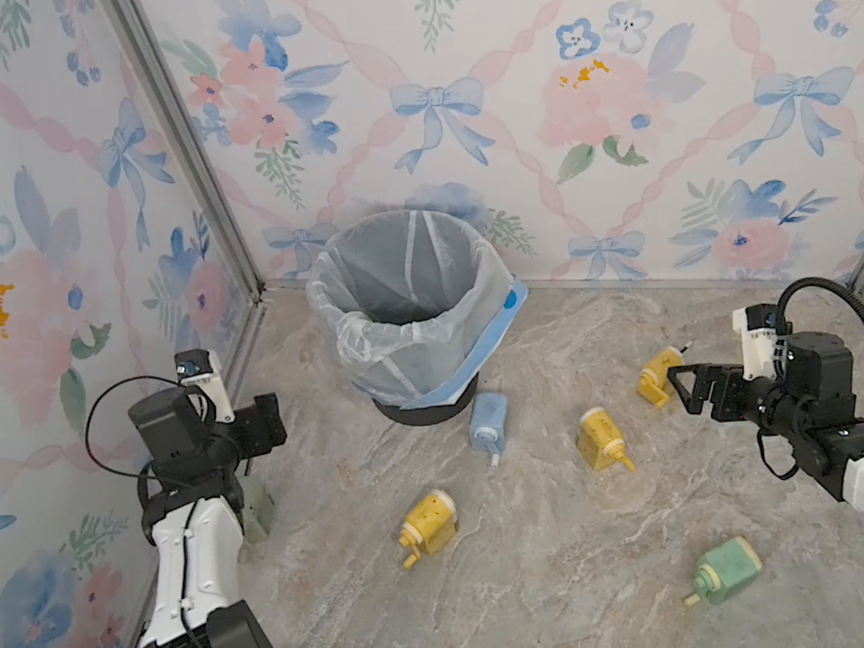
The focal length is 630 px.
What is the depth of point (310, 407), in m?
1.06
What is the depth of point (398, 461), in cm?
99.2
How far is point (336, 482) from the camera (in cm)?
96.9
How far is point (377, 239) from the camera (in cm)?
95.0
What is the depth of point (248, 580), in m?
0.88
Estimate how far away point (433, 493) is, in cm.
87.0
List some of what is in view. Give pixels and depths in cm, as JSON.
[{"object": "yellow pencil sharpener", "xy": [430, 527], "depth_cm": 84.8}, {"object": "yellow pencil sharpener", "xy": [600, 440], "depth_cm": 93.2}, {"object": "black trash bin", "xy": [413, 418], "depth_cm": 103.4}, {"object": "clear trash bag blue band", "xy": [423, 300], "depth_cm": 103.1}, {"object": "blue pencil sharpener", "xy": [490, 412], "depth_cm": 95.9}]
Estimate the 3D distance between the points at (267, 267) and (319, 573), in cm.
63.5
